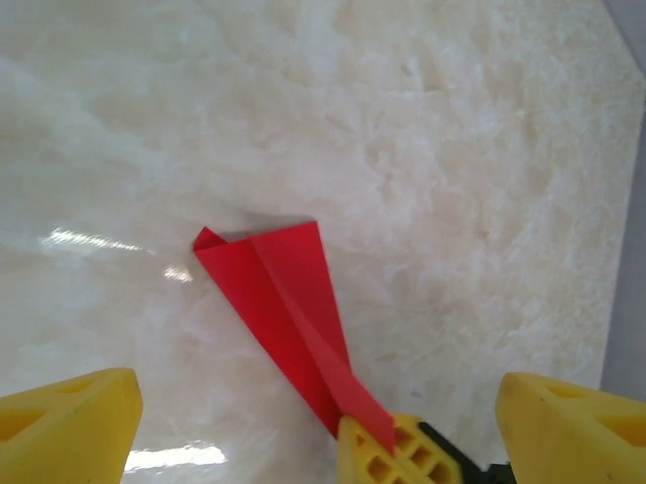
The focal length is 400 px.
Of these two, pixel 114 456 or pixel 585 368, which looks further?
pixel 585 368

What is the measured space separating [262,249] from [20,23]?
0.449 feet

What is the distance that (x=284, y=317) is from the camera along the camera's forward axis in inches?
8.95

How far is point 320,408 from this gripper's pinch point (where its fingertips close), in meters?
0.17

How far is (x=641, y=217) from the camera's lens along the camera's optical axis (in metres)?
0.61

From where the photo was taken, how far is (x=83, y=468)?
0.241ft

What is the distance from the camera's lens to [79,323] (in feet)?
0.55

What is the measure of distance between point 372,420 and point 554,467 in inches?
5.06

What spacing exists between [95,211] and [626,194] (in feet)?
2.31

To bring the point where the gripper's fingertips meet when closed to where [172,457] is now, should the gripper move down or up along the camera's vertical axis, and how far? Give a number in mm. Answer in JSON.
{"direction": "down", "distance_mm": 71}

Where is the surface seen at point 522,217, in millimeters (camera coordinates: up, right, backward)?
(28, 207, -398)

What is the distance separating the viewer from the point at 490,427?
0.39 m

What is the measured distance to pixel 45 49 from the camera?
0.504ft

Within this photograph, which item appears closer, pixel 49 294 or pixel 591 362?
pixel 49 294

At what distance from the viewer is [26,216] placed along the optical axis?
0.15 metres

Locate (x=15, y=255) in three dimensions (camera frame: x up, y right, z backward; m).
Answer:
(-0.004, -0.117, -0.153)

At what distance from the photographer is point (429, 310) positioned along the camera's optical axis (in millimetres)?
314

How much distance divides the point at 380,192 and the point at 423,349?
0.13 m

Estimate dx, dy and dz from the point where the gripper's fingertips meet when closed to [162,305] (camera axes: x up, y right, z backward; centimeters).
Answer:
(0.6, -7.4, -9.4)

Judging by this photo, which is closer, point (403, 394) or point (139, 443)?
point (139, 443)

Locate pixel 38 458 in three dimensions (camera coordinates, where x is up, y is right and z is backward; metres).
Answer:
(-0.034, -0.044, -0.063)

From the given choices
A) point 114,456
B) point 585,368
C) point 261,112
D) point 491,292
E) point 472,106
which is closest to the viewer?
point 114,456

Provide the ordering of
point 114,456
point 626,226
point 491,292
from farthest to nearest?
1. point 626,226
2. point 491,292
3. point 114,456

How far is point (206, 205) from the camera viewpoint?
7.78 inches

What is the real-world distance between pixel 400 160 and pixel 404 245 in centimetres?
6.1

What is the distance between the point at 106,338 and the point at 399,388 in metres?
0.21

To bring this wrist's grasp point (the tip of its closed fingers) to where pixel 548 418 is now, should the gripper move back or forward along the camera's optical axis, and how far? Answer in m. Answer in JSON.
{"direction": "back", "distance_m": 0.019}
